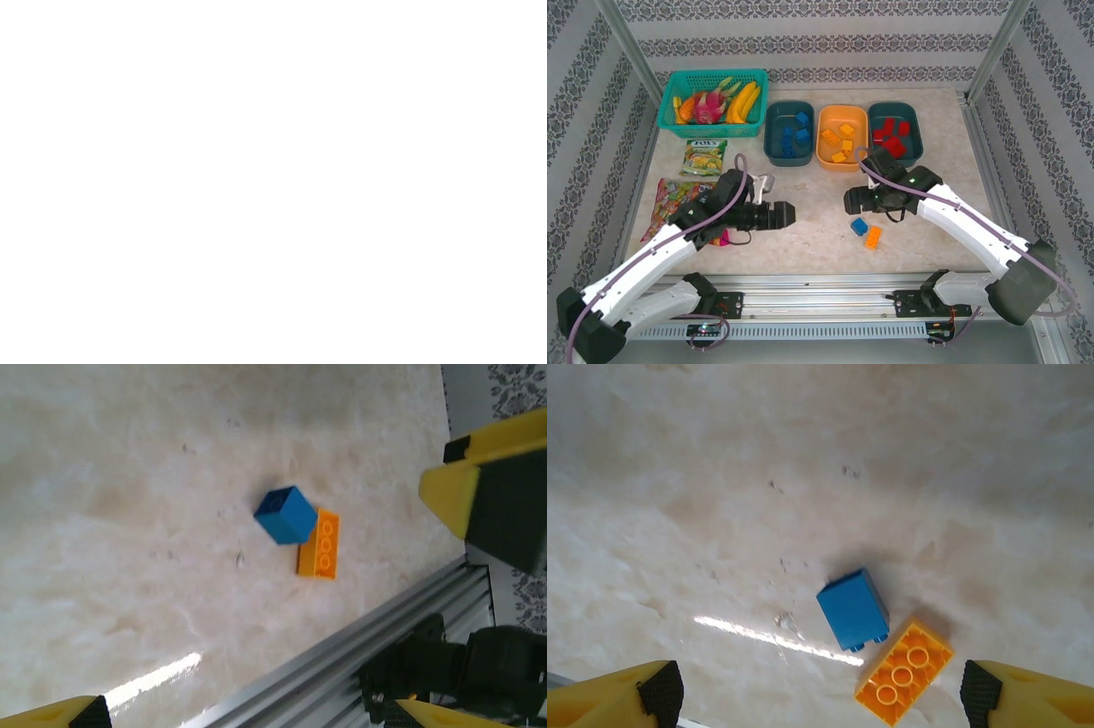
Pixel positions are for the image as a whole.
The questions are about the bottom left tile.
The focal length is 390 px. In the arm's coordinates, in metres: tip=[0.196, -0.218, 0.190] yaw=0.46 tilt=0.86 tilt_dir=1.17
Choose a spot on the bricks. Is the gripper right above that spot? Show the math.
Bricks: at (285, 513)
Spot straight below the gripper: (48, 647)
Gap right in the image ≈ 0.165 m
Gap up in the image ≈ 0.098 m
Image right, in the arm's axes = (cos(yaw), sin(yaw)) = (cos(0.46), sin(0.46)) = (0.896, 0.444)
Image up, in the arm's axes = (-sin(yaw), cos(yaw)) = (-0.444, 0.896)
Move = gap right · image right + gap up · image up = 0.165 · (0.896, 0.444) + 0.098 · (-0.444, 0.896) = (0.104, 0.161) m
New position = tip + move = (0.196, -0.218) + (0.104, 0.161) = (0.300, -0.057) m
Length of the move = √(0.104² + 0.161²) = 0.192 m
Lined up (within 0.02 m)? 0.192 ≥ 0.02, so no
